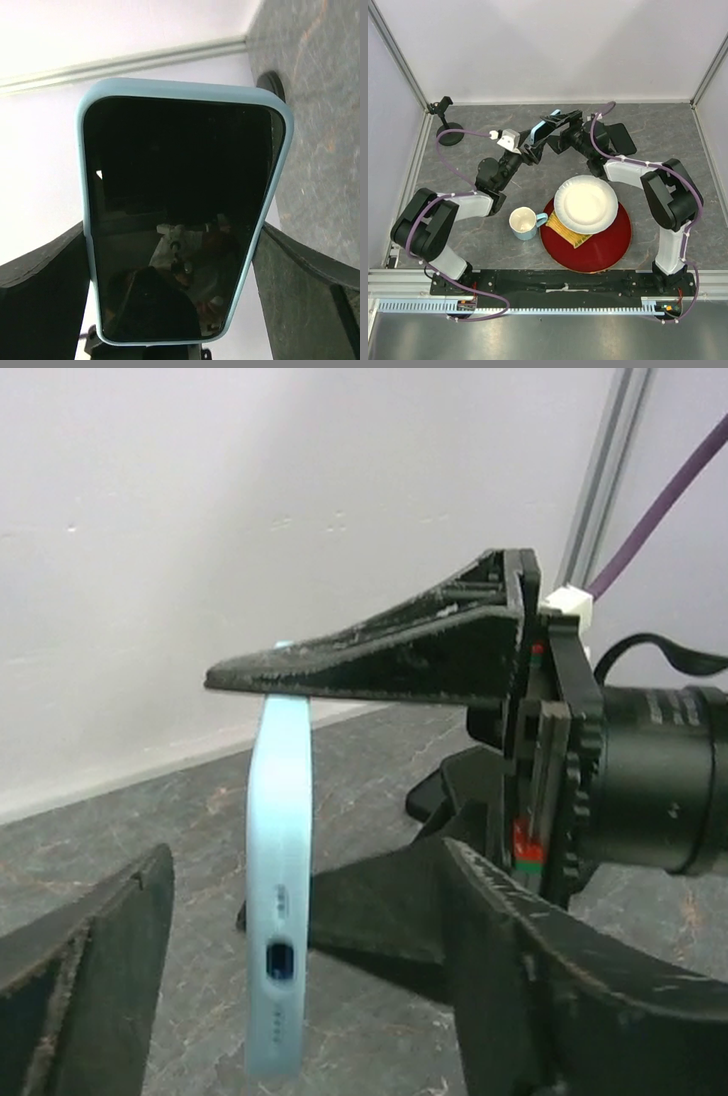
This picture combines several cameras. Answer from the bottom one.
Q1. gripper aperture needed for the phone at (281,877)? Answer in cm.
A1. Something like 1.2 centimetres.

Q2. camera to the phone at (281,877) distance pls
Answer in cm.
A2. The camera is 12.4 centimetres from the phone at (281,877).

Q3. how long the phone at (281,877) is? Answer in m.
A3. Looks like 0.086 metres.

